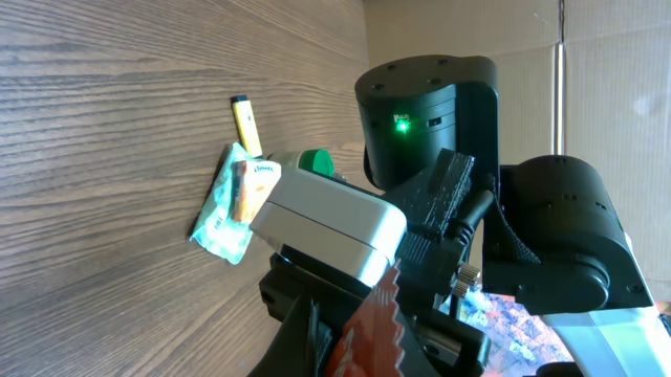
Say the depth of the spot at pixel (228, 36). In inches, please. Leave out the unit. Answer: 17.5
Okay, the spot at pixel (74, 115) versus the spot at pixel (242, 170): which one's closer to the camera? Answer: spot at pixel (74, 115)
What's farther from the viewpoint: the spot at pixel (243, 37) or the spot at pixel (473, 357)? Answer: spot at pixel (243, 37)
